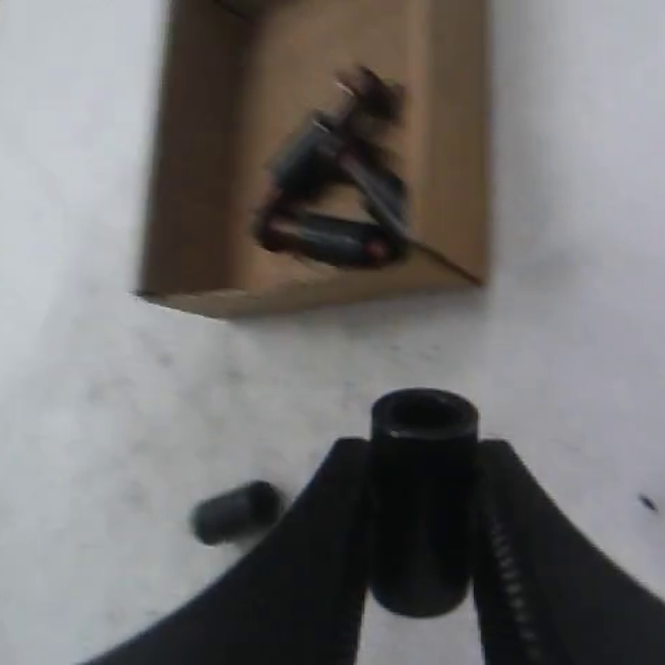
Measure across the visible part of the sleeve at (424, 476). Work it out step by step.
Physical span ≈ 3.6 cm
Edges: (424, 388), (424, 617)
Span in the image = 617 - 388 = 229 px
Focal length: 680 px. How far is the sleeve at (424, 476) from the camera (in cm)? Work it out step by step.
Depth = focal length * physical span / span in the image = 680 * 3.6 / 229 = 10.7 cm
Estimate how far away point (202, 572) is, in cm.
28.7
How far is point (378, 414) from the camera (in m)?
0.108
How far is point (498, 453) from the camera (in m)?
0.109
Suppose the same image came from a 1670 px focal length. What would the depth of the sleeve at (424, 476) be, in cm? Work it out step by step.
Depth = focal length * physical span / span in the image = 1670 * 3.6 / 229 = 26.3 cm
